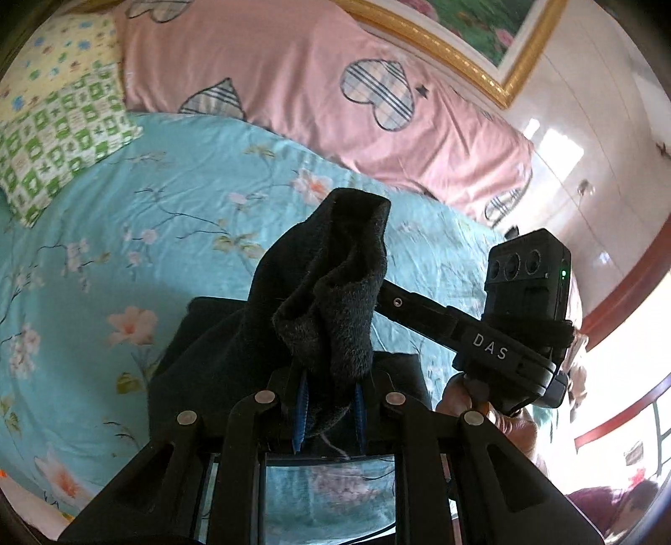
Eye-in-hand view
[request] Judging from the image, how far is pixel 328,157 from pixel 485,192, in m? Number only.
[reply] 0.515
[request] As seen in the photo, which lies farther from the camera: pixel 206,149 or pixel 328,157?
[reply] pixel 328,157
[request] How much distance separates the camera from pixel 485,192, in m? Number only.
[reply] 0.686
